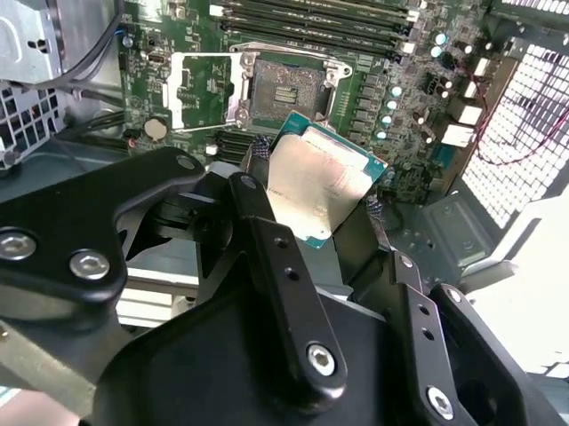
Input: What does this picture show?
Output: A black gripper holds a computer processor chip near an open socket on a green motherboard inside a computer case.
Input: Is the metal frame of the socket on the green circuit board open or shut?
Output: Open
Input: Now determine: the surface at column 135, row 125 or the surface at column 542, row 204, which is farther from the camera?
Output: Farther: the surface at column 135, row 125
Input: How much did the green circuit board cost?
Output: Can't tell from the photo
Input: Find the difference in distance from the camera, the point at pixel column 200, row 89 versus the surface at column 266, row 243.
Output: Depth difference is 22.3 cm.
